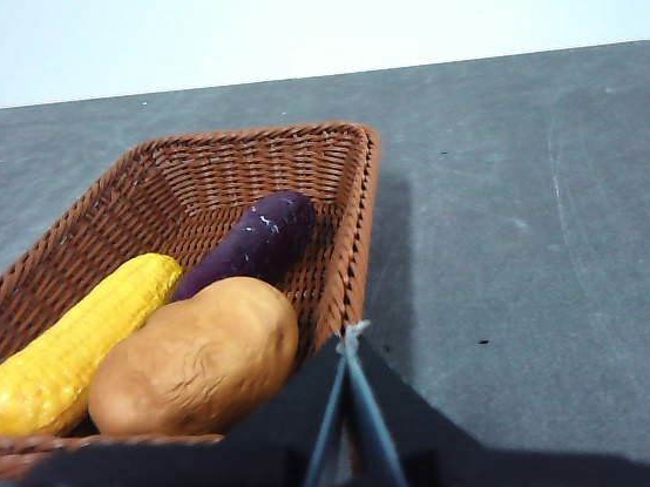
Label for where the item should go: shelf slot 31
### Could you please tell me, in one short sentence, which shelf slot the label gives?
The label gives shelf slot 31.

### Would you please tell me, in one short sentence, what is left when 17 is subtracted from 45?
Subtracting 17 from 45 leaves 28.

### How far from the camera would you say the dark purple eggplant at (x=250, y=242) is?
12.1in

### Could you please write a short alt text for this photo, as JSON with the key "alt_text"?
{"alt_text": "A brown woven basket holding a yellow corn cob, a potato and a purple eggplant"}

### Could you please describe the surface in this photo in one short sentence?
It is a flat, dark grey surface with a few light scuffs and small specks.

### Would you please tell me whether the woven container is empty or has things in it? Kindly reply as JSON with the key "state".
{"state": "has things in it"}

